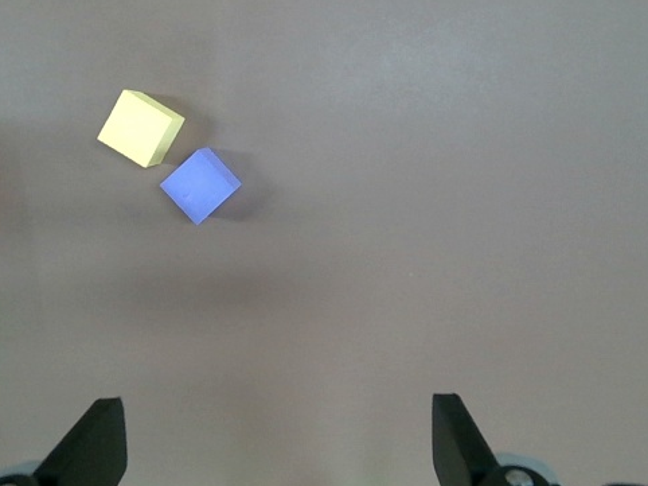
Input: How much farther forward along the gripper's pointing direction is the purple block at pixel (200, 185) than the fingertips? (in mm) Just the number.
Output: 415
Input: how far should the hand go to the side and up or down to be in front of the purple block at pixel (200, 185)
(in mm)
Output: left: 109 and up: 45
